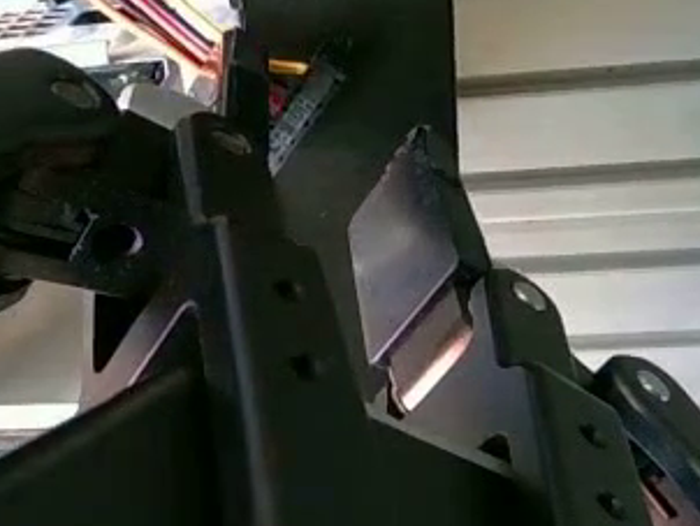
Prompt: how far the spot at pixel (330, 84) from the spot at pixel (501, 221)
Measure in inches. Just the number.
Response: 9.5

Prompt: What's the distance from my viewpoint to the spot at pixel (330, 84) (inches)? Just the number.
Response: 5.7

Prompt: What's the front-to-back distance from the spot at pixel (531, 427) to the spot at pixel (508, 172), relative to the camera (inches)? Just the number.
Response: 10.6

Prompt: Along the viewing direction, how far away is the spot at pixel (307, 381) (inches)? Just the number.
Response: 3.3

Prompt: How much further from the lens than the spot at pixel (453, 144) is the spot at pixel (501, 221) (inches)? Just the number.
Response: 8.3

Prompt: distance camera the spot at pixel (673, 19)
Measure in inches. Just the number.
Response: 13.1

